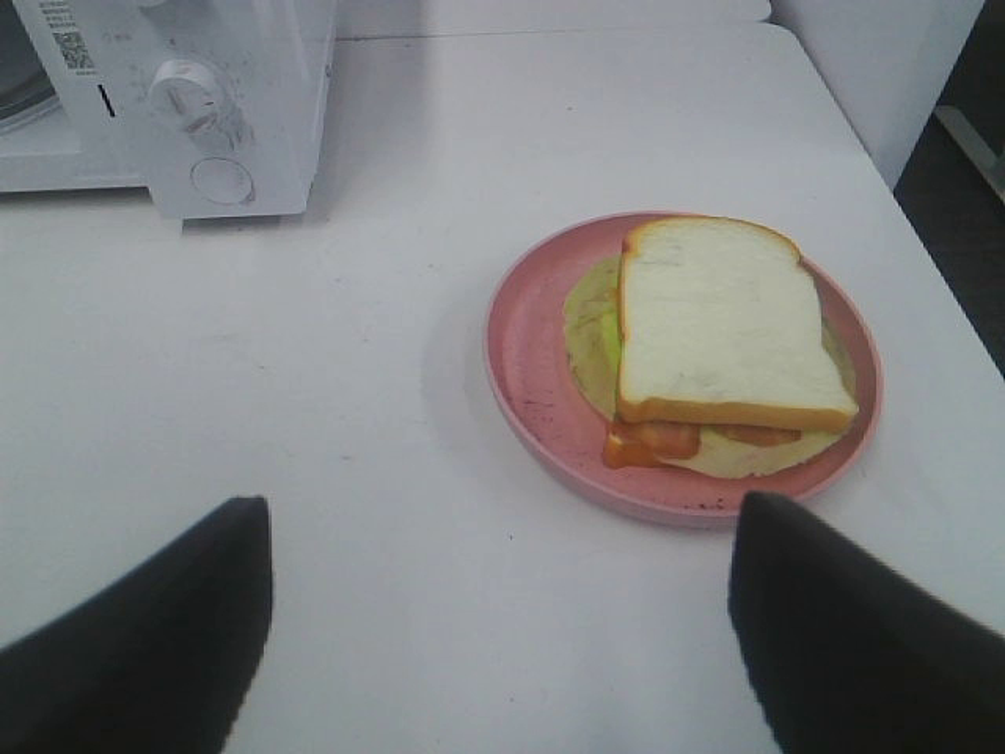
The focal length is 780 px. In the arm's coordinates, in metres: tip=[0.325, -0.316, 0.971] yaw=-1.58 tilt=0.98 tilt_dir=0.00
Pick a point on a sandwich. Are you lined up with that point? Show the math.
Sandwich: pixel (716, 338)
Spot straight below the gripper: below the picture
Error right in the picture: about 0.112 m
Error up in the picture: about 0.185 m
Picture right, in the arm's axes = (cos(yaw), sin(yaw)) = (cos(-1.58), sin(-1.58)) = (-0.009, -1.000)
Picture up, in the arm's axes = (-sin(yaw), cos(yaw)) = (1.000, -0.009)
Move = error right * picture right + error up * picture up = 0.112 * (-0.009, -1.000) + 0.185 * (1.000, -0.009) = (0.184, -0.114) m
New position = tip + move = (0.325, -0.316) + (0.184, -0.114) = (0.509, -0.430) m
Length of the move = sqrt(0.184^2 + (-0.114)^2) = 0.216 m
Lined up (within 0.02 m)? 0.216 >= 0.02, so no
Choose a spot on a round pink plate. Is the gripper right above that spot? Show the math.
Round pink plate: pixel (528, 360)
Spot straight below the gripper: below the picture
Error right in the picture: about 0.021 m
Error up in the picture: about 0.206 m
Picture right, in the arm's axes = (cos(yaw), sin(yaw)) = (cos(-1.58), sin(-1.58)) = (-0.009, -1.000)
Picture up, in the arm's axes = (-sin(yaw), cos(yaw)) = (1.000, -0.009)
Move = error right * picture right + error up * picture up = 0.021 * (-0.009, -1.000) + 0.206 * (1.000, -0.009) = (0.206, -0.023) m
New position = tip + move = (0.325, -0.316) + (0.206, -0.023) = (0.531, -0.339) m
Length of the move = sqrt(0.206^2 + (-0.023)^2) = 0.207 m
Lined up (within 0.02 m)? 0.207 >= 0.02, so no
